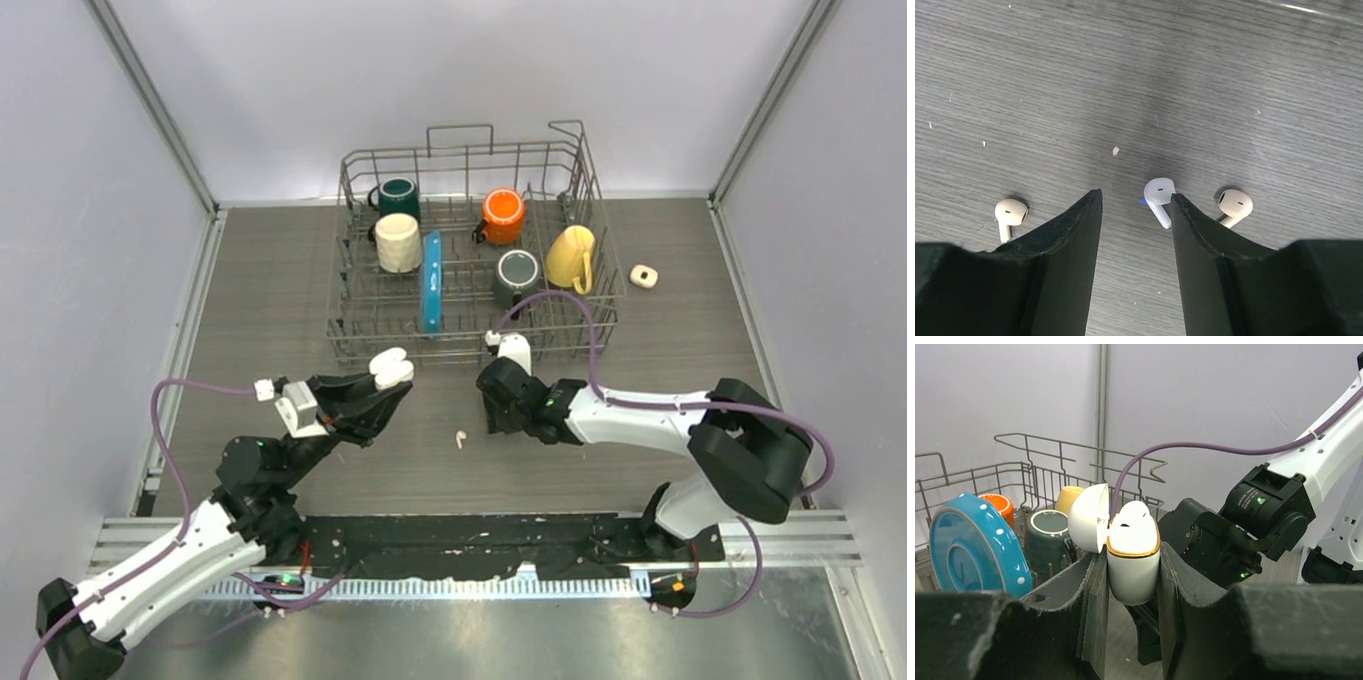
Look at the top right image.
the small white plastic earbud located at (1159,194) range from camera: 6 inches
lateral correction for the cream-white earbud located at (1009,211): left
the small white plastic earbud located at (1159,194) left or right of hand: right
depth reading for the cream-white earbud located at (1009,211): 6 inches
